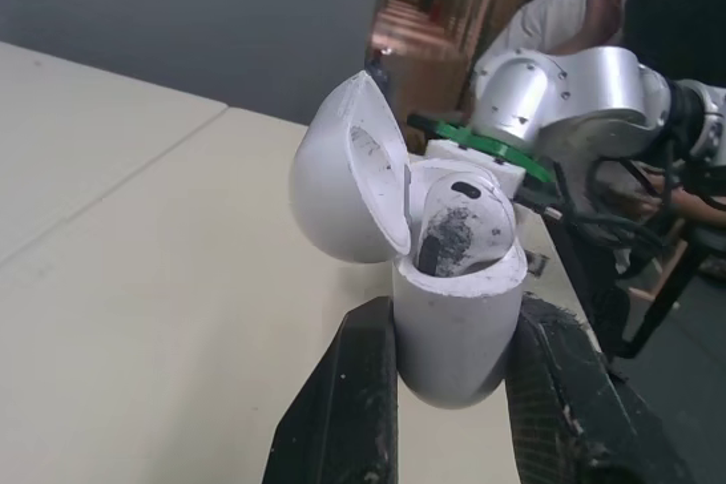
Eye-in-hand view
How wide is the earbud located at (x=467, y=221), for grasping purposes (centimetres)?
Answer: Around 1.3 cm
